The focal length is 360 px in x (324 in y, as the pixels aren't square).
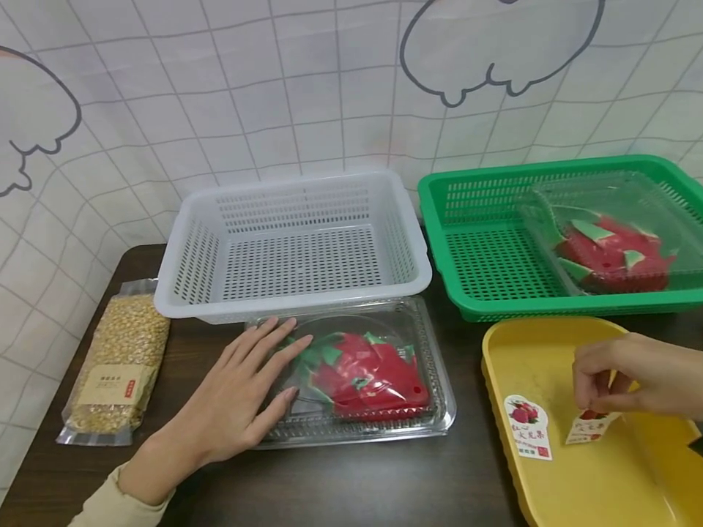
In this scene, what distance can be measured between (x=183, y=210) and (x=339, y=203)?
25.4 cm

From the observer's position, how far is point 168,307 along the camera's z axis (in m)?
0.433

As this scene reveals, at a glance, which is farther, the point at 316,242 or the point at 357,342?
the point at 316,242

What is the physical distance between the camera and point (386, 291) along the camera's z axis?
1.456 feet

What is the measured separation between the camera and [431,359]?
1.283 ft

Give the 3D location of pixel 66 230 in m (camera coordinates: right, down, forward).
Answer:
(-0.405, -0.052, 0.482)

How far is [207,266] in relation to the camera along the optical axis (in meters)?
0.564

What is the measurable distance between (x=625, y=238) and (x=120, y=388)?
64.3cm

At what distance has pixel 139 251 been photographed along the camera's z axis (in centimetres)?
65.0

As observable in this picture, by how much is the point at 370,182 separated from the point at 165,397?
472mm

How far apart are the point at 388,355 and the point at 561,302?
215 millimetres

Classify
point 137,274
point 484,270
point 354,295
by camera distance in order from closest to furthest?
point 354,295 → point 484,270 → point 137,274

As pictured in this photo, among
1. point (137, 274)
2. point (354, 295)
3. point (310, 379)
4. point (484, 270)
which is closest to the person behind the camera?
point (310, 379)

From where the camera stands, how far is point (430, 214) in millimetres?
511

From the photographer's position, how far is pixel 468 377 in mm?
463

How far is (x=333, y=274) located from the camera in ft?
1.898

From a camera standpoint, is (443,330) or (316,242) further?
(316,242)

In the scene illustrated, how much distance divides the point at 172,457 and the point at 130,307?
28.9 centimetres

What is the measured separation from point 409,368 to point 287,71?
41.0cm

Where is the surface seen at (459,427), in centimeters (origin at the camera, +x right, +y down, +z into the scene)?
(12.1, 20.6, 42.6)

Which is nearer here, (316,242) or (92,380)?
(92,380)

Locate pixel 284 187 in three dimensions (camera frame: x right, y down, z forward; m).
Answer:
(-0.112, -0.141, 0.601)

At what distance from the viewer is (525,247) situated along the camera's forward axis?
1.951 feet
